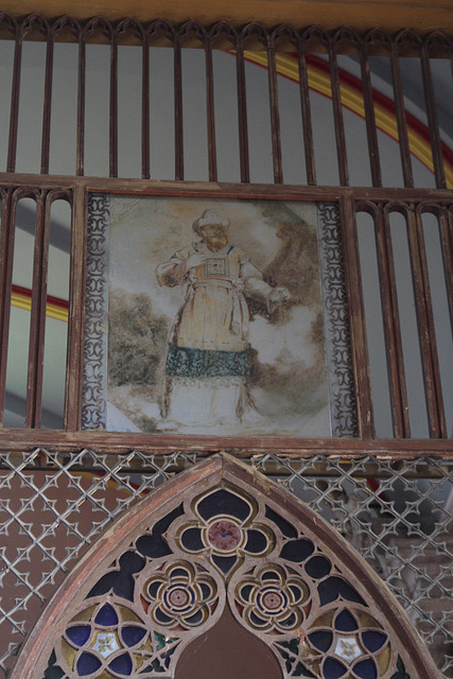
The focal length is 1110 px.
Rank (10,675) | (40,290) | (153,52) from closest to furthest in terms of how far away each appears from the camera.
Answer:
(10,675), (40,290), (153,52)

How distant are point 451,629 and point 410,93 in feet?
13.6

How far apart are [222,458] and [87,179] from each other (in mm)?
1906

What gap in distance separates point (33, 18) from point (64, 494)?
5162 mm

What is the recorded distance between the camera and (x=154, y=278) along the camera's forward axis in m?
6.49

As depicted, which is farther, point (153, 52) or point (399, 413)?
point (153, 52)

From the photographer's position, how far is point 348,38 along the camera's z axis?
24.1ft

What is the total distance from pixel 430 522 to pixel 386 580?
4735 millimetres

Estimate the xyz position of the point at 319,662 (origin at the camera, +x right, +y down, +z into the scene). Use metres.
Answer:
(0.47, 1.63, 5.57)

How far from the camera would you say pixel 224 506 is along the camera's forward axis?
593 centimetres

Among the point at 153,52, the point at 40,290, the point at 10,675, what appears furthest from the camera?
the point at 153,52

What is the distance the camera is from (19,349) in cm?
1169

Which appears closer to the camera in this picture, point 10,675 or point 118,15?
point 10,675

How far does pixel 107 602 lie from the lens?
5.58 m

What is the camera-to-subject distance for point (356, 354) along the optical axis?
6281 millimetres

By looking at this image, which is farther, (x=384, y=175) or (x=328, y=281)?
(x=384, y=175)

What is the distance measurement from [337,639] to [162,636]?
35.1 inches

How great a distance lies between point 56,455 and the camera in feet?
19.2

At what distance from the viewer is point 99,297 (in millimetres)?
6348

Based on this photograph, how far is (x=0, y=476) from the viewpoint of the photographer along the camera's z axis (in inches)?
229

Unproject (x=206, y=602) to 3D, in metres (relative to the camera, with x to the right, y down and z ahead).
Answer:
(-0.10, 1.34, 5.66)

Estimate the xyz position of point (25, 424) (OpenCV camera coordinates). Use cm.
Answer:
(-106, 45, 585)

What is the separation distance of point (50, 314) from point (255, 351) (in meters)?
5.11
